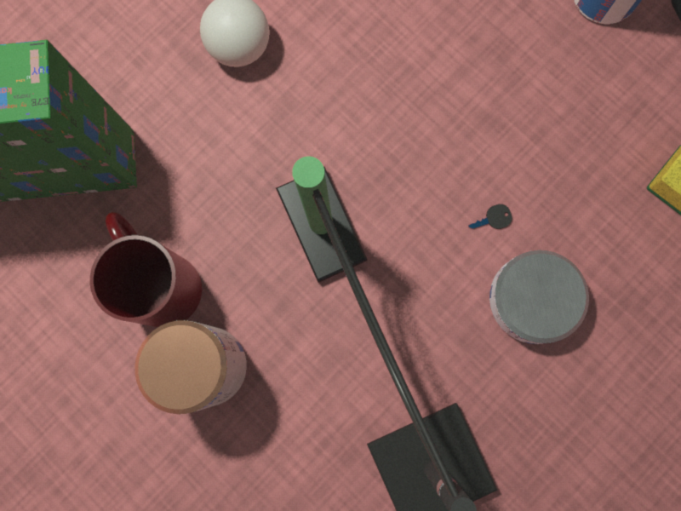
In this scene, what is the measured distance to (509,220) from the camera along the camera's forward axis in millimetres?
670

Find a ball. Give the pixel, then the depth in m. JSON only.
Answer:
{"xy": [234, 31], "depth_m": 0.642}

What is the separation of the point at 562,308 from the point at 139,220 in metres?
0.411

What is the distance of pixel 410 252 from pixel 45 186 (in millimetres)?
351

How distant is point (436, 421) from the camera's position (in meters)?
0.631

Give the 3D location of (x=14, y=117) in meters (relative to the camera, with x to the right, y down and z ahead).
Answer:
(-0.231, -0.097, 0.490)

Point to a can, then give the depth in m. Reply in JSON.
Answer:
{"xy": [539, 297], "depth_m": 0.626}

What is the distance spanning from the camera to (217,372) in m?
0.548

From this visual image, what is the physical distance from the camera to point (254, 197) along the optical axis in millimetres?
682

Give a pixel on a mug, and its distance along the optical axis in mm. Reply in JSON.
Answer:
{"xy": [142, 278], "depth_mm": 668}

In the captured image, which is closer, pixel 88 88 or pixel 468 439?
pixel 88 88

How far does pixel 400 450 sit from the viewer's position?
2.058ft

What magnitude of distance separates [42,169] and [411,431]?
400 mm

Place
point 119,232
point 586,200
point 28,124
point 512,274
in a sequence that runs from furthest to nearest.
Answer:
point 586,200
point 512,274
point 119,232
point 28,124

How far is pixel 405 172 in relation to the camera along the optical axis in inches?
26.88

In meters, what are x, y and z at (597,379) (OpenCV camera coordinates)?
(0.240, 0.116, 0.648)

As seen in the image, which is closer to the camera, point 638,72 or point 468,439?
point 468,439

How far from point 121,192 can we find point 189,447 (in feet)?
0.840

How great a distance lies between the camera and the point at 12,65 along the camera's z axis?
0.497m

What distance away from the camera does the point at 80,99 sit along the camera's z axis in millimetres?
554
